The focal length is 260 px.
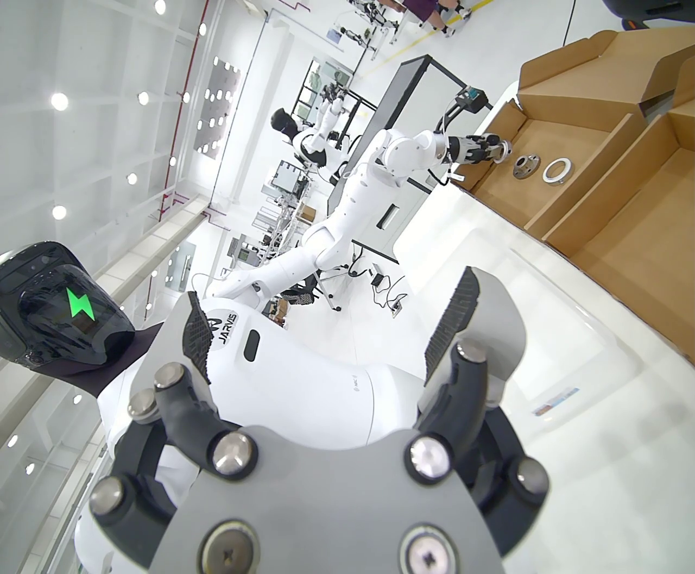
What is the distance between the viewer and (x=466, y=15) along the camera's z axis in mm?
2913

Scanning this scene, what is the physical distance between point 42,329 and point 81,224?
4.364 m

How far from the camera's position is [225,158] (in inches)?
200.33

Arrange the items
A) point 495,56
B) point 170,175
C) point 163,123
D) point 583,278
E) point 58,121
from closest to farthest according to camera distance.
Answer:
1. point 583,278
2. point 495,56
3. point 58,121
4. point 163,123
5. point 170,175

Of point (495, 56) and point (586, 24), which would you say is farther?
point (495, 56)

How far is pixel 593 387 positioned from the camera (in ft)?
0.992

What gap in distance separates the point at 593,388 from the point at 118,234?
5.372 meters

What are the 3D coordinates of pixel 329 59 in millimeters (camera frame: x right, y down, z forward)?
(-49, -3680, 4244)

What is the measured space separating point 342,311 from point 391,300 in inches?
43.51

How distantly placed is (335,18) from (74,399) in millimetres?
7309

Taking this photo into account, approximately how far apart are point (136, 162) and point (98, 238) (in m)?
1.274

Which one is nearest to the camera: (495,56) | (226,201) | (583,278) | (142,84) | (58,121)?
(583,278)

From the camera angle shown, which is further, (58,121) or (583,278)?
(58,121)

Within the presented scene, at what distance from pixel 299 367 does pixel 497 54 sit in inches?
117.09

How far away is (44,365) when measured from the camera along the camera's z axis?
38.0 cm

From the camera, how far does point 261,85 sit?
448.1cm

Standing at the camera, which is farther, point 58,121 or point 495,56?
point 58,121

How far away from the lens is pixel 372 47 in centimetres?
393.2

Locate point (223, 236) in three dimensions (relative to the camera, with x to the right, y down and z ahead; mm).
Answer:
(-2298, -875, 5520)

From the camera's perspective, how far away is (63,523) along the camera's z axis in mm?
3343

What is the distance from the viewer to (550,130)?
1.651 ft

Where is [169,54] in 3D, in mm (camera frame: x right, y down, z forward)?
(-2352, -3266, 3603)

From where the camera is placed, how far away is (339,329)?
10.551 feet
